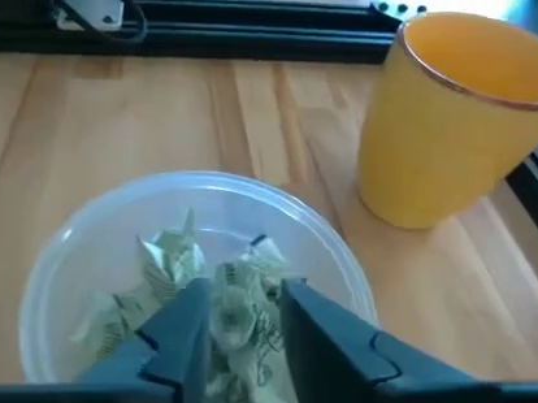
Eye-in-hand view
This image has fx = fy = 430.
Seen from the wrist camera, if the gripper carried a box over to the orange cup, which way would the gripper move, right or left?
Answer: right
Scanning the photo from top to bottom, which of the orange cup or the Stevia sachet located at x=230, y=316 would you reach last?
Answer: the Stevia sachet
For an observer opposite the camera and looking at it, does the Stevia sachet located at x=230, y=316 appear to the right of the orange cup?
Answer: yes
If you crop this photo from the bottom edge upward, is the orange cup the last of the two to be cut away, compared with the Stevia sachet located at x=230, y=316?
Answer: yes
